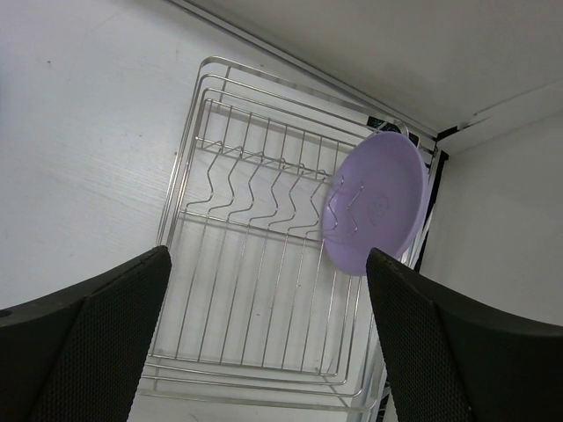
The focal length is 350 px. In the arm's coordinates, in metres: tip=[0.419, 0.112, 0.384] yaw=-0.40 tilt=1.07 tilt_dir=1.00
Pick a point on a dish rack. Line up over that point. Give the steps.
Dish rack: at (262, 325)
Where the gripper would land: (202, 265)
Offset right in the image ~ 0.092 m
Offset up in the image ~ -0.088 m
Image right, in the arm's axes = (cos(yaw), sin(yaw)) = (cos(-0.40), sin(-0.40)) = (0.921, -0.389)
Image up, in the arm's axes = (-sin(yaw), cos(yaw)) = (0.389, 0.921)
Move = offset right * image right + offset up * image up = 0.092 * (0.921, -0.389) + (-0.088) * (0.389, 0.921) = (0.051, -0.117) m
New position = tip + move = (0.419, 0.112) + (0.051, -0.117) = (0.470, -0.005) m
Distance to move = sqrt(0.051**2 + (-0.117)**2) = 0.128 m
Lined up to begin with (within 0.02 m)? 0.128 >= 0.02, so no
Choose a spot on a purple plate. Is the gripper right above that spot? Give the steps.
Purple plate: at (376, 204)
Where the gripper would land: (202, 265)
Offset right in the image ~ 0.224 m
Offset up in the image ~ 0.085 m
Image right, in the arm's axes = (cos(yaw), sin(yaw)) = (cos(-0.40), sin(-0.40)) = (0.921, -0.389)
Image up, in the arm's axes = (-sin(yaw), cos(yaw)) = (0.389, 0.921)
Move = offset right * image right + offset up * image up = 0.224 * (0.921, -0.389) + 0.085 * (0.389, 0.921) = (0.239, -0.009) m
New position = tip + move = (0.419, 0.112) + (0.239, -0.009) = (0.658, 0.103) m
Distance to move = sqrt(0.239**2 + (-0.009)**2) = 0.239 m
Lined up (within 0.02 m)? 0.239 >= 0.02, so no
